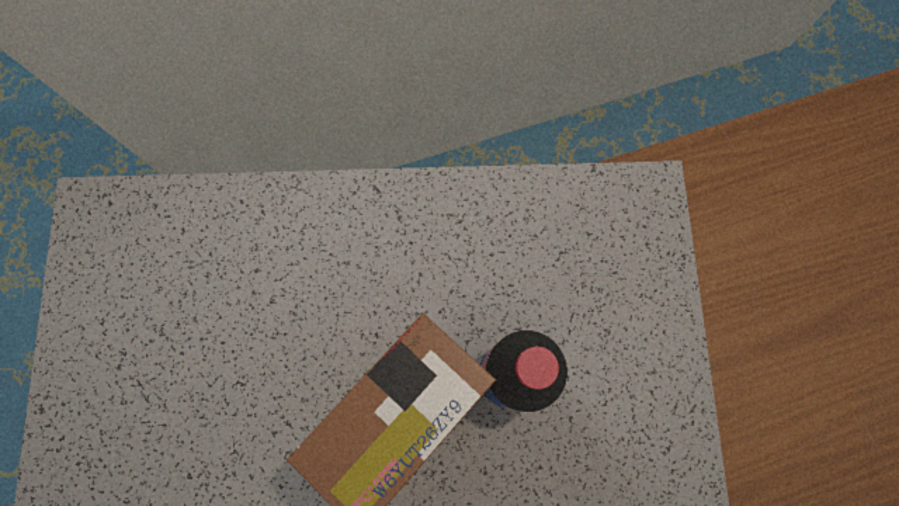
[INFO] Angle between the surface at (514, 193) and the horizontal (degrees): 0 degrees
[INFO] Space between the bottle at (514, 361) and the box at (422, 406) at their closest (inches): 0.2 inches
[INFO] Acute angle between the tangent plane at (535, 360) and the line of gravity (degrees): 90 degrees
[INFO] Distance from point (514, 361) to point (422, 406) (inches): 4.3 inches
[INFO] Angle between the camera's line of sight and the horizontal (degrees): 76 degrees
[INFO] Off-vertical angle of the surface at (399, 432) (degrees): 90 degrees
